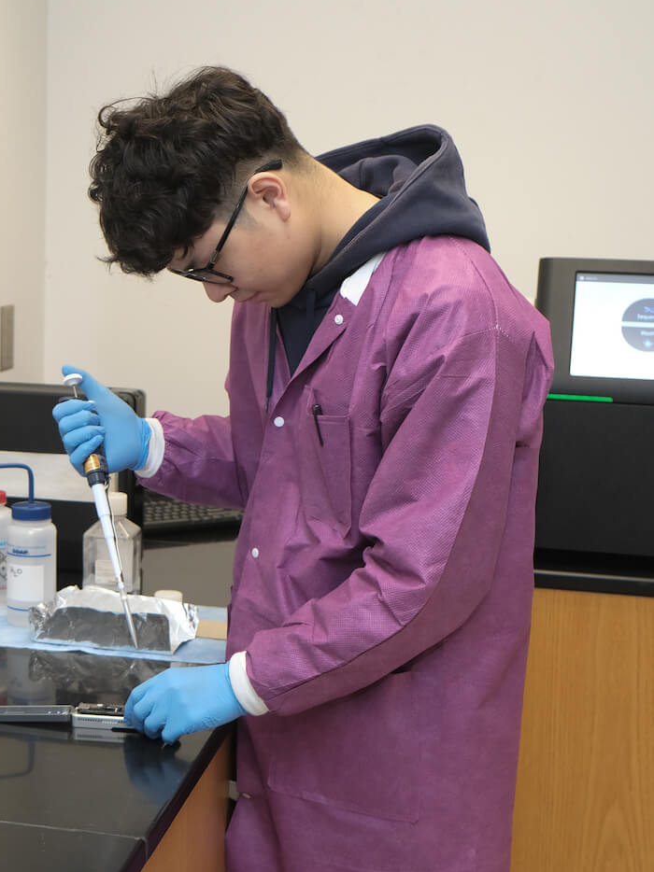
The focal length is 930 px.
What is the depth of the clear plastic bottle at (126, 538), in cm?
143.7
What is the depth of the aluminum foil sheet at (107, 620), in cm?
123.9
